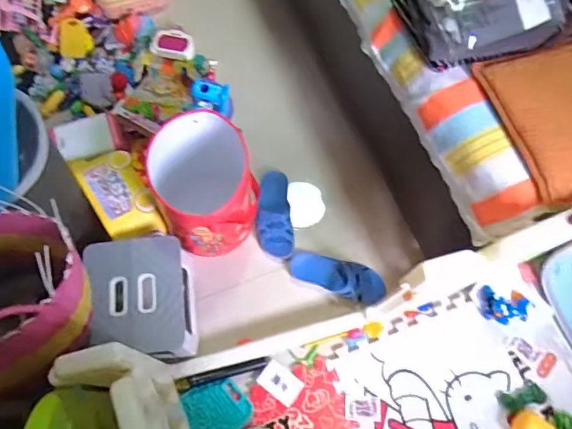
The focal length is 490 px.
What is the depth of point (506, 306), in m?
1.284
